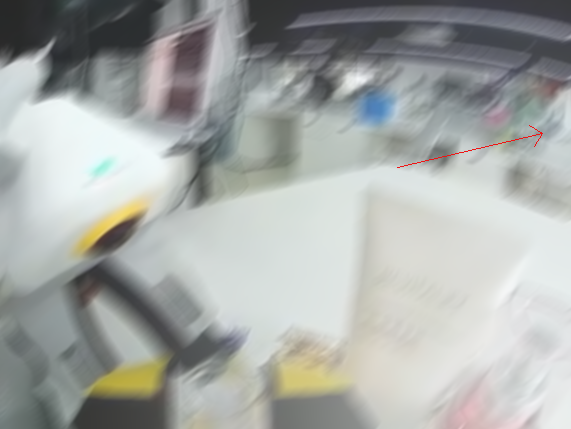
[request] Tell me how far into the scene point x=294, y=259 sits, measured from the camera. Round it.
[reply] 0.44 m
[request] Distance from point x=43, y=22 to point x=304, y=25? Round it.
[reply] 4.66 m
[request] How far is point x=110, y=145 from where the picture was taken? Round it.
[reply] 0.09 m
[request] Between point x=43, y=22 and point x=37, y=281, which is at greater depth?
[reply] point x=43, y=22
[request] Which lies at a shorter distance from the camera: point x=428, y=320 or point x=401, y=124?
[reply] point x=428, y=320
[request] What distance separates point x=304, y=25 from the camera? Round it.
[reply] 4.82 m
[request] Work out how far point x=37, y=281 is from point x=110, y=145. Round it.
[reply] 0.05 m
